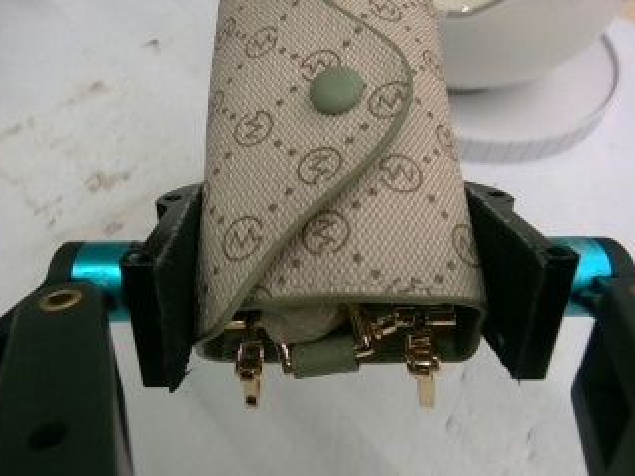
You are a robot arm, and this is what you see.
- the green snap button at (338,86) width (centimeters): 1
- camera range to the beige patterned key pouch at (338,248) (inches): 3
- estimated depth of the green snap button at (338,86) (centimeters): 9
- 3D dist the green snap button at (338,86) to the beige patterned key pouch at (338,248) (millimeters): 36
